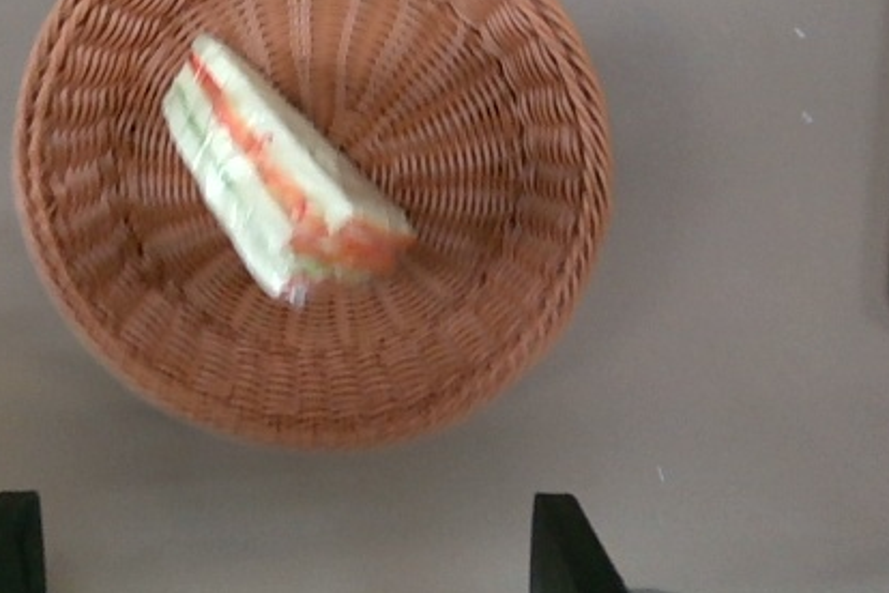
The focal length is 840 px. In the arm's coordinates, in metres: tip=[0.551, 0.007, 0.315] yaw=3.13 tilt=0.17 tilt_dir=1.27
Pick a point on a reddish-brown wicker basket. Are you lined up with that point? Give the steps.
Reddish-brown wicker basket: at (385, 11)
Where the gripper would land: (344, 221)
Offset right in the picture: about 0.016 m
Offset up in the picture: about 0.075 m
Picture right, in the arm's axes = (cos(yaw), sin(yaw)) = (cos(3.13), sin(3.13)) = (-1.000, 0.012)
Picture up, in the arm's axes = (-sin(yaw), cos(yaw)) = (-0.012, -1.000)
Move = offset right * picture right + offset up * picture up = 0.016 * (-1.000, 0.012) + 0.075 * (-0.012, -1.000) = (-0.017, -0.075) m
Target = tip + move = (0.551, 0.007) + (-0.017, -0.075) = (0.534, -0.068) m
Distance to move = sqrt((-0.017)^2 + (-0.075)^2) = 0.077 m
Lined up (within 0.02 m)? 0.077 >= 0.02, so no
